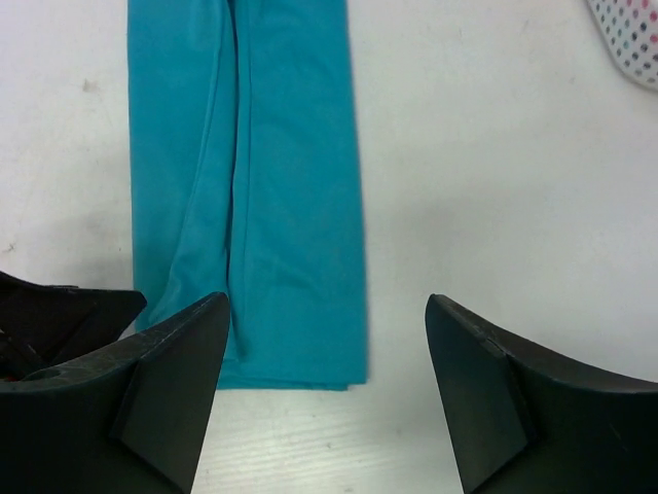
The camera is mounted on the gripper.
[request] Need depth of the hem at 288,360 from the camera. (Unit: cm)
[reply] Around 31.3 cm
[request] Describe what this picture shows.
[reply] A folded teal cloth lies on a pale surface, with black gripper fingers at the bottom, another dark object at the left edge and part of a white item with holes in the top right corner.
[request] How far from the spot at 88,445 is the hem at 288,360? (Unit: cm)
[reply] Around 25.4 cm
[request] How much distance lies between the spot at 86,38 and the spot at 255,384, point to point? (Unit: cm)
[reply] Around 38.1 cm
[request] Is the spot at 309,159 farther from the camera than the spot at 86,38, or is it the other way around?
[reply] The spot at 86,38
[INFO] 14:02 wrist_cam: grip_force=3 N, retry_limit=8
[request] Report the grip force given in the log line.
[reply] The grip force is 3 N.
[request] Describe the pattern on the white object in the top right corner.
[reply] It has rows of small holes that look pinkish red.
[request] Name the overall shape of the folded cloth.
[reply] A long rectangle
